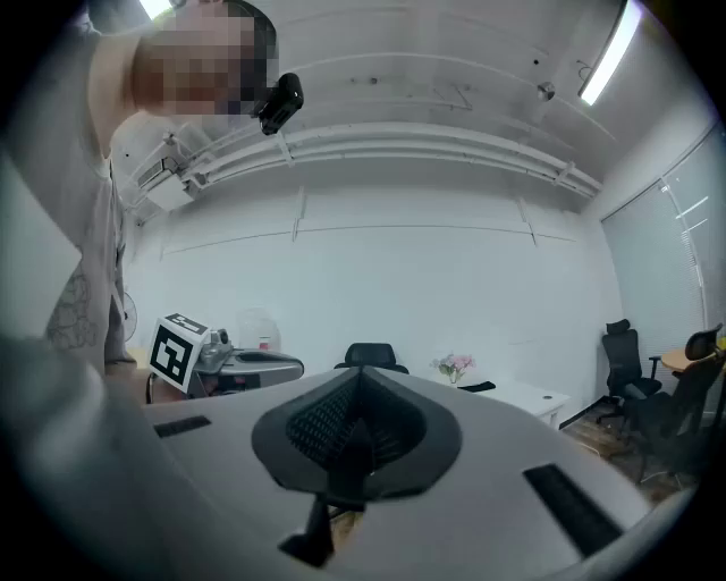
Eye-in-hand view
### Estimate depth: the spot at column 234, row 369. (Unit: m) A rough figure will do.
0.18

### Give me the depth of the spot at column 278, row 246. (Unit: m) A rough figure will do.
1.48

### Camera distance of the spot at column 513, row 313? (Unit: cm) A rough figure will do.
120

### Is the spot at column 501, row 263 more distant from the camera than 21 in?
Yes

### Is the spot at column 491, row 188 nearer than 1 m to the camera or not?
No

